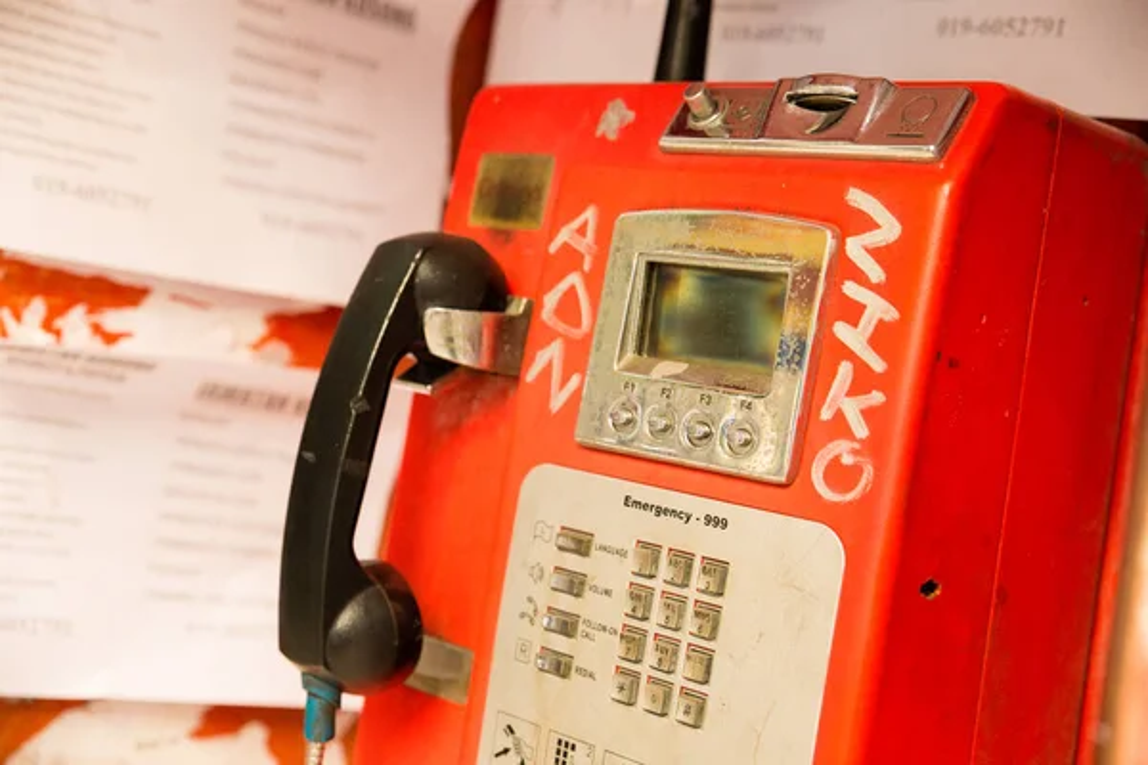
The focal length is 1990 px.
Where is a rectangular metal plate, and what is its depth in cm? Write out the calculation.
Pixel: (821, 121)
Endpoints: (668, 129), (967, 109)
Apparent span = √((967 - 668)² + (129 - 109)²) = 300 px
Real span ≈ 13.7 cm
Distance = focal length · real span / apparent span = 1990 · 13.7 / 300 = 90.9 cm
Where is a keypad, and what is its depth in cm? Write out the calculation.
Pixel: (670, 632)
Endpoints: (662, 716), (678, 549)
Apparent span = √((678 - 662)² + (716 - 549)²) = 168 px
Real span ≈ 7.6 cm
Distance = focal length · real span / apparent span = 1990 · 7.6 / 168 = 90.0 cm
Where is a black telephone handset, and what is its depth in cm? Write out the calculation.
Pixel: (337, 463)
Endpoints: (310, 739), (414, 238)
Apparent span = √((414 - 310)² + (739 - 238)²) = 512 px
Real span ≈ 26.0 cm
Distance = focal length · real span / apparent span = 1990 · 26.0 / 512 = 101.1 cm
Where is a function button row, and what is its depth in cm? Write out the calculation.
Pixel: (689, 427)
Endpoints: (607, 412), (775, 448)
Apparent span = √((775 - 607)² + (448 - 412)²) = 172 px
Real span ≈ 7.9 cm
Distance = focal length · real span / apparent span = 1990 · 7.9 / 172 = 91.4 cm
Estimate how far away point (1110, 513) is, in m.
0.981
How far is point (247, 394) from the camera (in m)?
1.285
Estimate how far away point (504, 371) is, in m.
1.008
